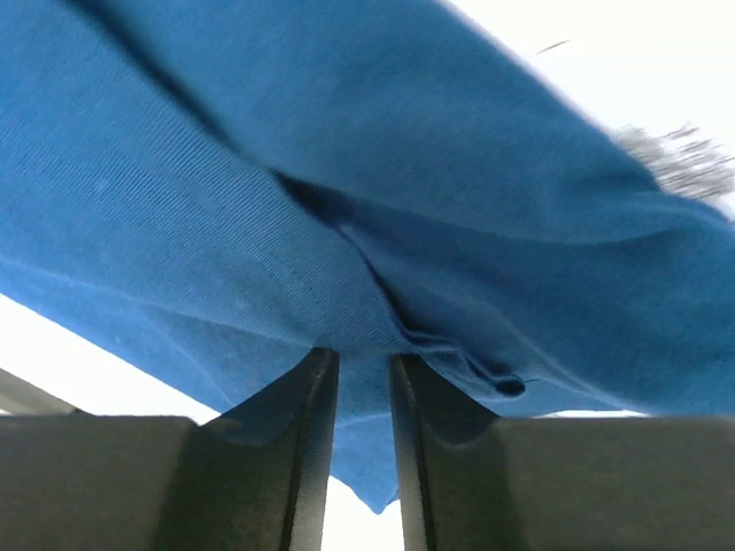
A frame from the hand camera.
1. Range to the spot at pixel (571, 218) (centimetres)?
9.2 centimetres
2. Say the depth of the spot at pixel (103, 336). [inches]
8.0 inches
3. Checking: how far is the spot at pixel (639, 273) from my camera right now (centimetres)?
10.0 centimetres
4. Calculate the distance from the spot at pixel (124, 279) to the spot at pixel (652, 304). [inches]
5.7 inches
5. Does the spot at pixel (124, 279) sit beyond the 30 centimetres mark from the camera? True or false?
False
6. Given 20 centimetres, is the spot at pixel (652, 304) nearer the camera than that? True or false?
True
